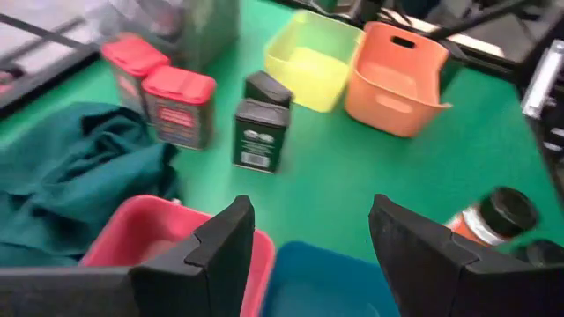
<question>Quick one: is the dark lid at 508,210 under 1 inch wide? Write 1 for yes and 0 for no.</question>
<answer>0</answer>
